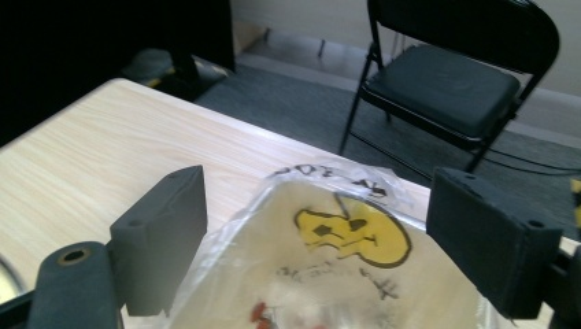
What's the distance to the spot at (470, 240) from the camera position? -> Approx. 8.0cm
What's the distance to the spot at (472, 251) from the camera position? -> Approx. 7.9cm
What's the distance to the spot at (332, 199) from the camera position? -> Approx. 24.4cm
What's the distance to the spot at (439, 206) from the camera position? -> Approx. 9.3cm
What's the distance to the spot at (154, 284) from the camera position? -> Approx. 6.8cm
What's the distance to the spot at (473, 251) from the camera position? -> Approx. 7.9cm
